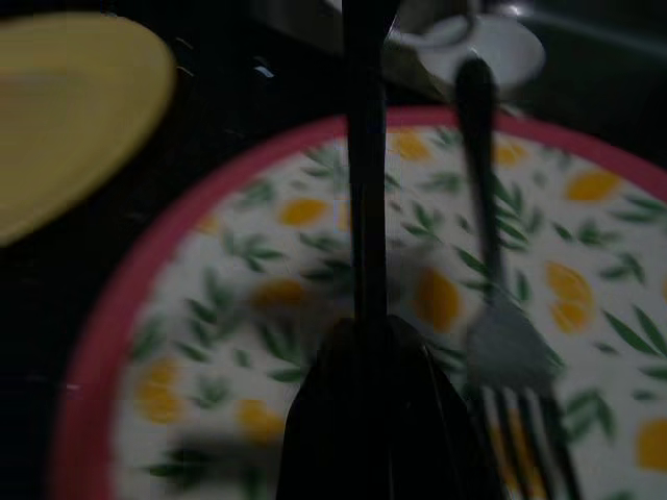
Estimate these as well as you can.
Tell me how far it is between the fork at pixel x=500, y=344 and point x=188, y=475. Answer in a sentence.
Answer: A string stretched from the fork at pixel x=500, y=344 to point x=188, y=475 would measure 100 millimeters.
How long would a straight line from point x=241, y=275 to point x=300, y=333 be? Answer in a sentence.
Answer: The real-world distance between point x=241, y=275 and point x=300, y=333 is approximately 32 millimeters.
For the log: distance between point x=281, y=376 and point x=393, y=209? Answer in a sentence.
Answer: Measured point to point, point x=281, y=376 and point x=393, y=209 are 73 millimeters apart.
